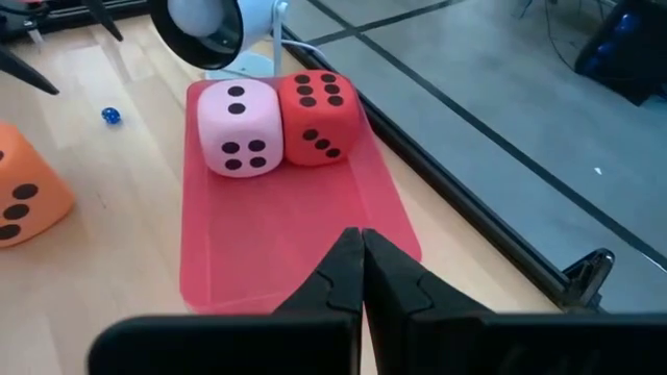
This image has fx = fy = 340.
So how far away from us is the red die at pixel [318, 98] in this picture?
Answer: Around 34.9 centimeters
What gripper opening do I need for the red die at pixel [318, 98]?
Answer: Around 8.1 centimeters
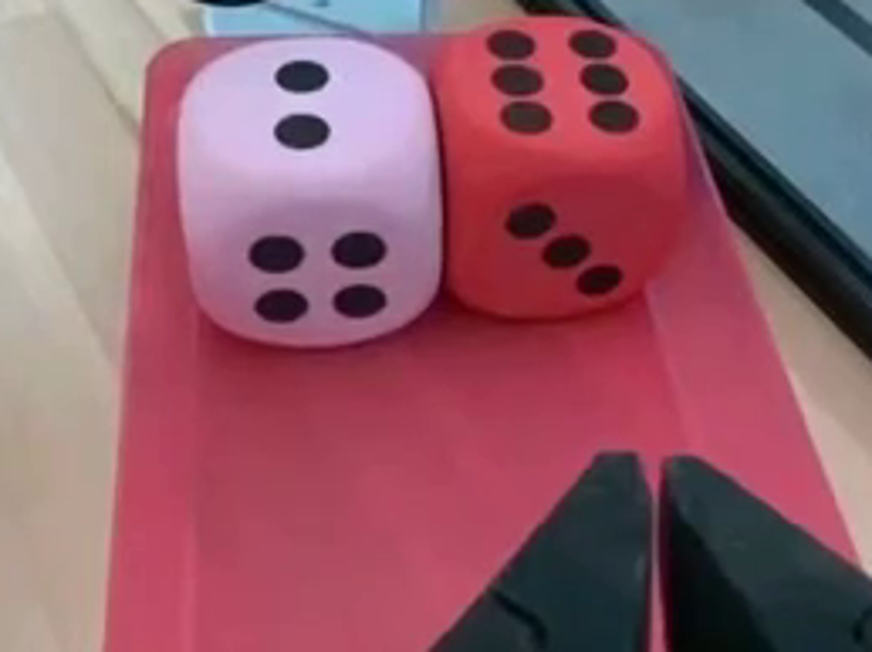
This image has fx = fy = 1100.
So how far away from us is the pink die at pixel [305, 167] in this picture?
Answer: Around 33.0 centimeters
